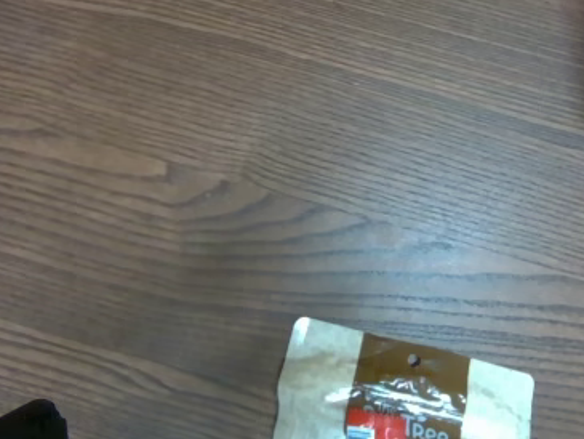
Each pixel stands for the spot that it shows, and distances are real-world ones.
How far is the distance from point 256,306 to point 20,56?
223 millimetres

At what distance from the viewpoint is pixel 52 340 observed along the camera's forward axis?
0.334 meters

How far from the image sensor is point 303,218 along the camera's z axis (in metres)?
0.334

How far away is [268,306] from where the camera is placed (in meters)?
0.329

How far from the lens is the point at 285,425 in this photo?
1.041 feet

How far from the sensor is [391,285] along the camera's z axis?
32.7 centimetres

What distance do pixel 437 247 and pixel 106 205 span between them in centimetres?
21.3

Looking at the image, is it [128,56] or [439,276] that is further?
[128,56]

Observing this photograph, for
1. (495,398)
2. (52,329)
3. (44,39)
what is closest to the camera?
(495,398)

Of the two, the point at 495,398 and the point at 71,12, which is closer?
the point at 495,398

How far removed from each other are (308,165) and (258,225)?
5.0 centimetres

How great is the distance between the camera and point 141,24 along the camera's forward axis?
13.97 inches

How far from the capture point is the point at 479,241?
0.327 meters

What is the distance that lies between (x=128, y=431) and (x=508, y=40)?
0.351 meters

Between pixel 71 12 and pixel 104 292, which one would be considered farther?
pixel 71 12

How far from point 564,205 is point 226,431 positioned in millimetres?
261

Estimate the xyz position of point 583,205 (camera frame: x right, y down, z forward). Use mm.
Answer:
(191, -9, 325)

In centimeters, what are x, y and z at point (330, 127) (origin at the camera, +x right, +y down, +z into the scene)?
(2.6, -5.9, 34.0)

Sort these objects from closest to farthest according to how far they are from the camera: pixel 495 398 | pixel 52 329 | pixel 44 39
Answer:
1. pixel 495 398
2. pixel 52 329
3. pixel 44 39

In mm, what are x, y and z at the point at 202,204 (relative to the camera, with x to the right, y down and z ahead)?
(-56, -9, 339)

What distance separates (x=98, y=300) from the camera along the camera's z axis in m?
0.336

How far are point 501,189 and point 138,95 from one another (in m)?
0.243

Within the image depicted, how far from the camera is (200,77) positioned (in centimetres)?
34.8
